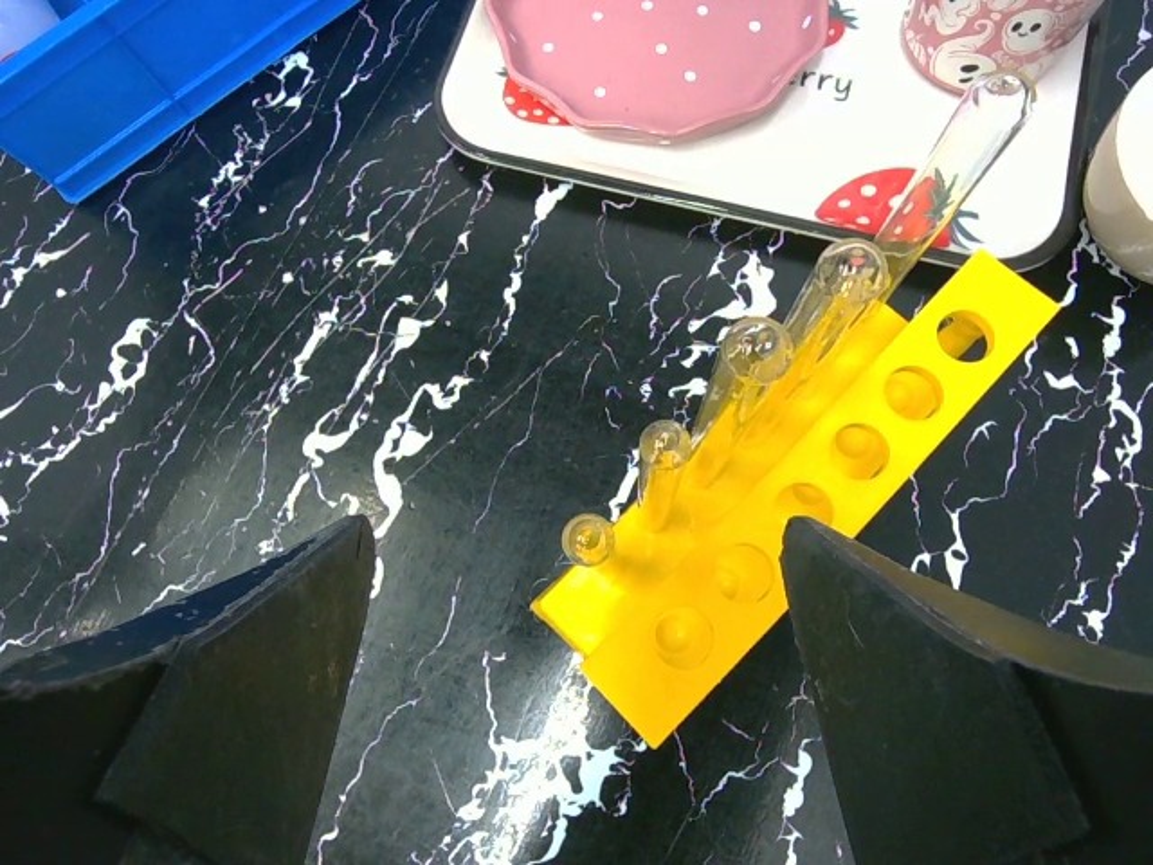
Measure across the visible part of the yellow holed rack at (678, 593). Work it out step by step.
True size: about 21.8 cm
Opposite edges: (584, 667), (973, 256)
Size in the image = sqrt((973 - 584)^2 + (667 - 256)^2) = 566 px
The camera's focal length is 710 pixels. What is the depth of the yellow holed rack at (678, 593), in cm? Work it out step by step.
Depth = focal length * true size / size in the image = 710 * 21.8 / 566 = 27.3 cm
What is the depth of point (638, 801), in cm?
32.4
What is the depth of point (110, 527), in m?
0.372
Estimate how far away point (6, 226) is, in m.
0.420
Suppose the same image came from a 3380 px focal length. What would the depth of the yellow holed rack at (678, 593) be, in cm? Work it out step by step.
Depth = focal length * true size / size in the image = 3380 * 21.8 / 566 = 130.2 cm
